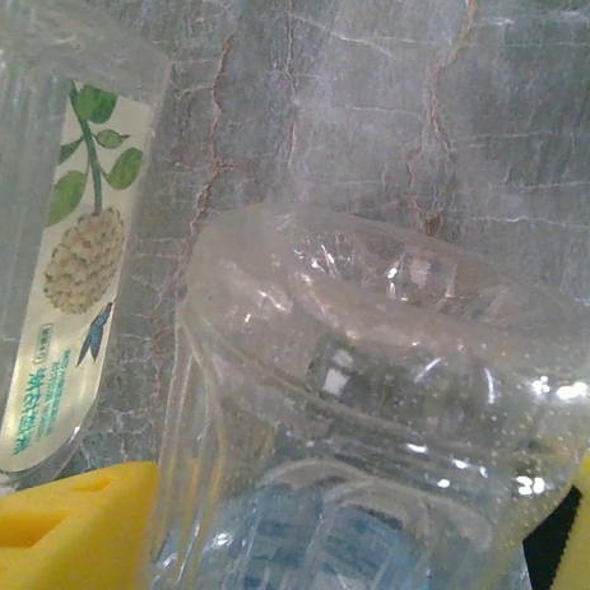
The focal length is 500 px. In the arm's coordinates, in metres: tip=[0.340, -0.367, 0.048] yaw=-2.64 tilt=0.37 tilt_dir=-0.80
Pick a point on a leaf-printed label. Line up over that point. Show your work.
Leaf-printed label: pixel (68, 284)
Where the gripper would land: (350, 411)
Offset right in the image ≈ -0.045 m
Offset up in the image ≈ 0.036 m
Image right, in the arm's axes = (cos(yaw), sin(yaw)) = (cos(-2.64), sin(-2.64)) = (-0.877, -0.481)
Image up, in the arm's axes = (-sin(yaw), cos(yaw)) = (0.481, -0.877)
Move = offset right * image right + offset up * image up = -0.045 * (-0.877, -0.481) + 0.036 * (0.481, -0.877) = (0.057, -0.010) m
Goal = tip + move = (0.340, -0.367) + (0.057, -0.010) = (0.397, -0.377) m
Distance to move = sqrt(0.057^2 + (-0.010)^2) = 0.058 m
Lined up before moving (within 0.02 m)? 0.058 >= 0.02, so no
